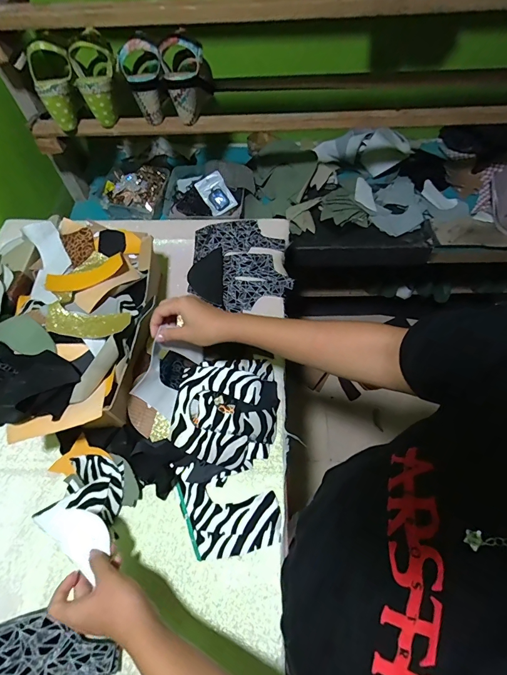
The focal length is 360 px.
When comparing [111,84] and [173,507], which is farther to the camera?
[111,84]

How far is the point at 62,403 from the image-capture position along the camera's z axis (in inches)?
18.85

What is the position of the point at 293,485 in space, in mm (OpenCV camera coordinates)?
(148, 551, 1346)

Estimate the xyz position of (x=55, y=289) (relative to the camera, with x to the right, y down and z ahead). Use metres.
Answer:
(-0.307, -0.075, 0.560)

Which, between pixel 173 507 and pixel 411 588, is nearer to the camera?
pixel 411 588

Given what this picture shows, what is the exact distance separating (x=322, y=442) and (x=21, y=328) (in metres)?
1.045

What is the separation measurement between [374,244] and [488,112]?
1.057 feet

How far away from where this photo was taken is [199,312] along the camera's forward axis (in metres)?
0.482

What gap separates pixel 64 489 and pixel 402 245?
86.5cm

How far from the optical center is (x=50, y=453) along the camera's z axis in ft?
1.860

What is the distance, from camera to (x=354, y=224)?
920 mm

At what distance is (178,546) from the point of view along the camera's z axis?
507 millimetres

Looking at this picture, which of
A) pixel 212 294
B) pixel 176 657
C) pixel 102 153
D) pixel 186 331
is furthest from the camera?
pixel 102 153

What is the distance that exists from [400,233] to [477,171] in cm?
32.5

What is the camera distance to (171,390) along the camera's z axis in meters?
0.551

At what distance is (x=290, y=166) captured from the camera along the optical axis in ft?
3.118

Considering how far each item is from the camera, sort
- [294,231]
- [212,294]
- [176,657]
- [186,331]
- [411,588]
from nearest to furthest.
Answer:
1. [411,588]
2. [176,657]
3. [186,331]
4. [212,294]
5. [294,231]

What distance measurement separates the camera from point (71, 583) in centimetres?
41.2

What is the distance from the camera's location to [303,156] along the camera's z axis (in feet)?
3.092

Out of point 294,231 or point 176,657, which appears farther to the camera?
point 294,231

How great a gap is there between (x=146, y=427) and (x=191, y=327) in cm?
18.8

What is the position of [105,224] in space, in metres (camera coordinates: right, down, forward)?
(-0.313, -0.240, 0.764)

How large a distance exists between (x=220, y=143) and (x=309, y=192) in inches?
12.89
